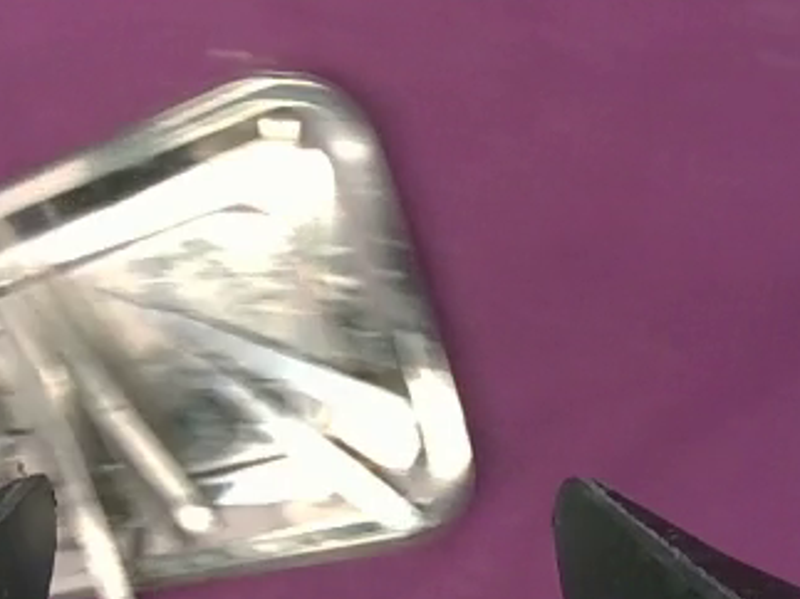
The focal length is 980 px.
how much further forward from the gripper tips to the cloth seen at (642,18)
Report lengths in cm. 17.0cm.
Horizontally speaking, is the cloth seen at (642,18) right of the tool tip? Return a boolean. true
